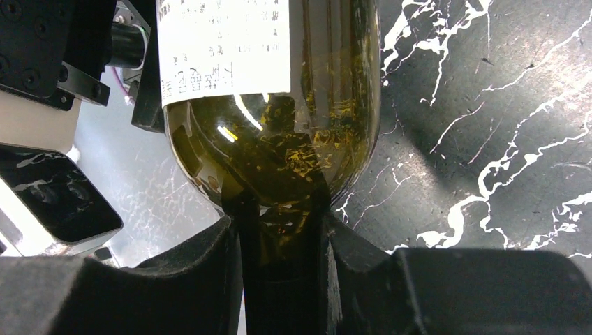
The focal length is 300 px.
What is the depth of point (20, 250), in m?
0.084
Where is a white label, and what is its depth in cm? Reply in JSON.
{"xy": [223, 36], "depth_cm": 9.4}
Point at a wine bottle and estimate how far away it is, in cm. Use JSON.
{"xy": [270, 75], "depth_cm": 9.4}
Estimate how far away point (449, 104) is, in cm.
24.0
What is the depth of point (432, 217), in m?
0.260
